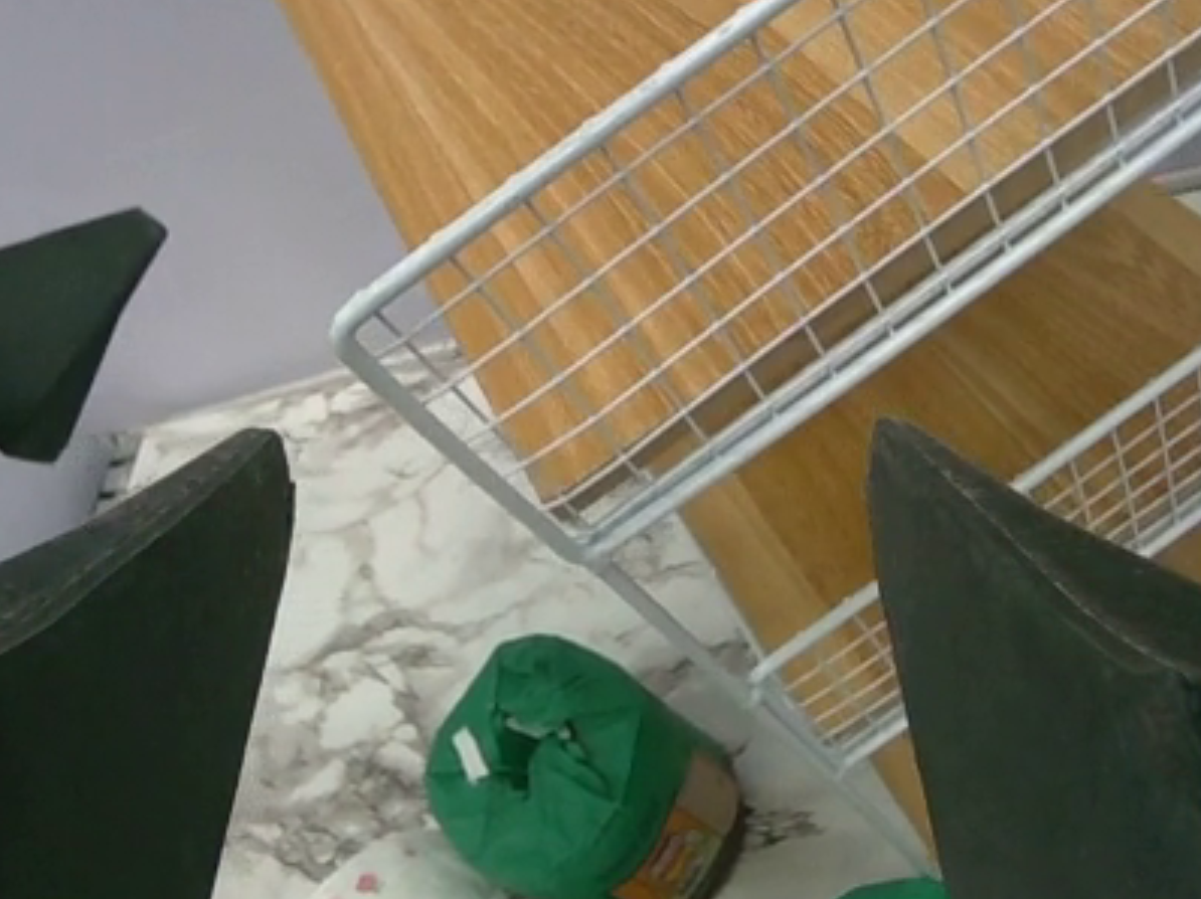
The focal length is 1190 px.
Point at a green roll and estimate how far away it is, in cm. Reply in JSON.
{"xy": [583, 797], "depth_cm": 48.5}
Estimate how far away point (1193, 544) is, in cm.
54.9
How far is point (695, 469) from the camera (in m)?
0.217
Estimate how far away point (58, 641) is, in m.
0.089
